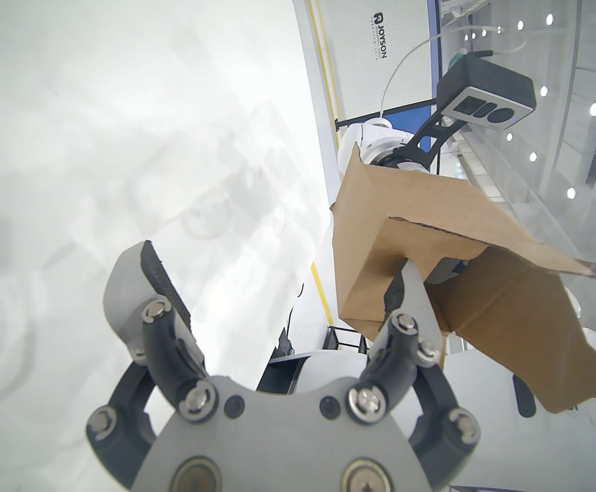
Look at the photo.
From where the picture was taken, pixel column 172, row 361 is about 2.7 in away.
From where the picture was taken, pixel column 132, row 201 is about 7.9 in away.
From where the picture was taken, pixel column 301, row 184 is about 21.2 in away.
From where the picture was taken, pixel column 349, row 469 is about 1.8 in away.
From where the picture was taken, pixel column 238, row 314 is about 13.6 in away.
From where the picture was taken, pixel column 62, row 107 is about 5.8 in away.
